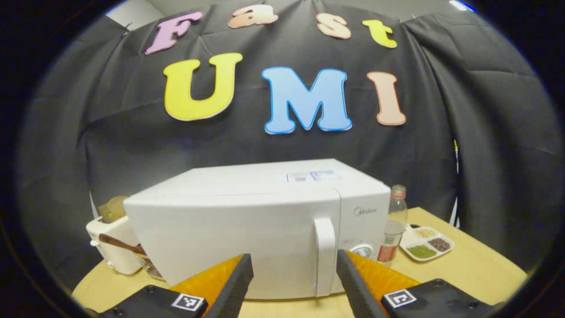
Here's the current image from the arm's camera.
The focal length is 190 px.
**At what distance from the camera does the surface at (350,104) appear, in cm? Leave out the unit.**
73.2

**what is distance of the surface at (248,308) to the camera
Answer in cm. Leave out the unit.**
24.2

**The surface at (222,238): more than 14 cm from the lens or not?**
Yes

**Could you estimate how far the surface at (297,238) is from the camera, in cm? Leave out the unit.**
22.8

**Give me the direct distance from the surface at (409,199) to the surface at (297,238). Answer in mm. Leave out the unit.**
804

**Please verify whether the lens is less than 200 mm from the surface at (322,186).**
No

